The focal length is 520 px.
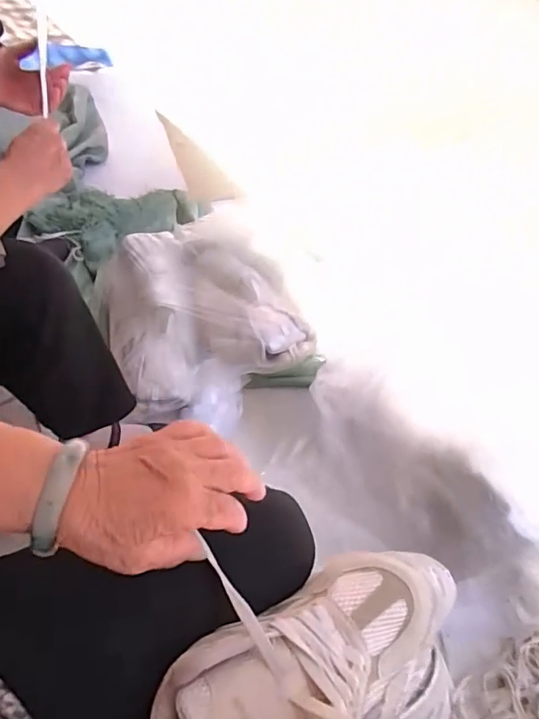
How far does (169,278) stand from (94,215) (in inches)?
15.81

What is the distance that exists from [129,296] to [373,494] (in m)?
0.55

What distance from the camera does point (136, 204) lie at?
124.4 centimetres

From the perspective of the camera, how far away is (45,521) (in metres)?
0.27

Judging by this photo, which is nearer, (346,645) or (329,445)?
(346,645)

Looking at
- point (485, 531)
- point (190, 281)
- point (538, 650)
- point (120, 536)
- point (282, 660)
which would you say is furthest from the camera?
point (190, 281)

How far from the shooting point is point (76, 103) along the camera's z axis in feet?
4.78

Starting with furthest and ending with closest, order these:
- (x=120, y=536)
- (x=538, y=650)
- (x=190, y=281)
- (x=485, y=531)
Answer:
1. (x=190, y=281)
2. (x=538, y=650)
3. (x=485, y=531)
4. (x=120, y=536)

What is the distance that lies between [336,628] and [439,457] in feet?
1.35

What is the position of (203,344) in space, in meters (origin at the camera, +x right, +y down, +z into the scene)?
(-0.112, -0.026, 0.876)

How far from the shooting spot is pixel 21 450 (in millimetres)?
281

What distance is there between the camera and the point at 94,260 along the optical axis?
3.765 ft

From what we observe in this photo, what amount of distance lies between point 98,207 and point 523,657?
3.920ft

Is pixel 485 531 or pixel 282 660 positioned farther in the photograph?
pixel 485 531

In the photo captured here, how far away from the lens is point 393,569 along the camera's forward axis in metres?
0.38

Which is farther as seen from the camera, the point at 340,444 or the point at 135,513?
the point at 340,444

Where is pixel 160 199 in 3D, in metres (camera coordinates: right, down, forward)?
(-0.270, -0.398, 1.285)

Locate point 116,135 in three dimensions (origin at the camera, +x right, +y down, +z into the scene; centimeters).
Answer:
(-51.3, -75.0, 173.8)

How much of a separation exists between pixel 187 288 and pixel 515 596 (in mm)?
677

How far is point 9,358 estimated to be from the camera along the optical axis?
0.57 m

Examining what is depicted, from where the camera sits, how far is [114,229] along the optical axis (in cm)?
118.3

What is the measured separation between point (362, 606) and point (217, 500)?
5.38 inches

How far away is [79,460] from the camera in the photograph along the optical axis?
0.29 meters
